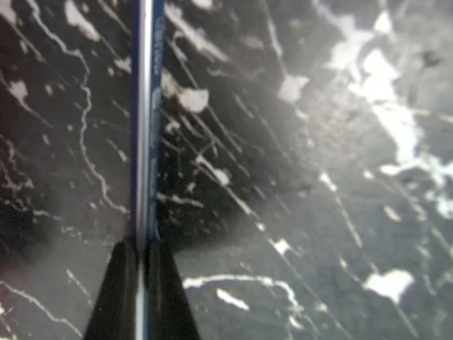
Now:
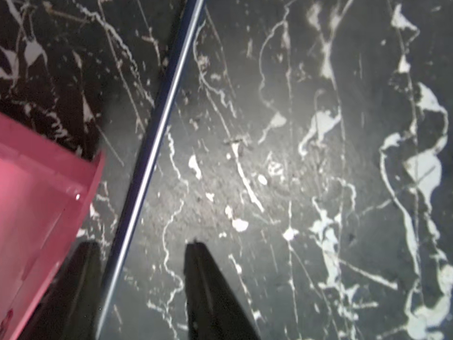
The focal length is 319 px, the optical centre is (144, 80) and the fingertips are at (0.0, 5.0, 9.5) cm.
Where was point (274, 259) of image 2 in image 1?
[277, 143]
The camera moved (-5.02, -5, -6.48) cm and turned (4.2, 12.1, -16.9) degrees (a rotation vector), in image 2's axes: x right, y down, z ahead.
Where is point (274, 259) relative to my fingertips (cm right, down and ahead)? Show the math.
Same point in image 1: (277, 143)
Lens distortion: small
With the camera's turn undone = (277, 143) rotated by (-4.2, -12.1, 16.9) degrees = (180, 189)
Parallax in x = 180 - 274 = -94 px
Pixels from centre = 180 - 144 = 36 px
Depth = (focal length * move right - pixels from centre * move ahead) / parallax = (319 * (-5.02) - 36 * (-6.48)) / (-94) = (-1601.38 - (-233.28)) / (-94) = -1368.1 / (-94) = 14.6 cm
Right of the camera ≈ 5.9 cm
Down from the camera ≈ 7.7 cm
From the fingertips = (right, down, depth) - fingertips = (5.9, 7.7, 14.6) - (0.0, 5.0, 9.5) = (5.9, 2.7, 5.1) cm
Between the fingers? no
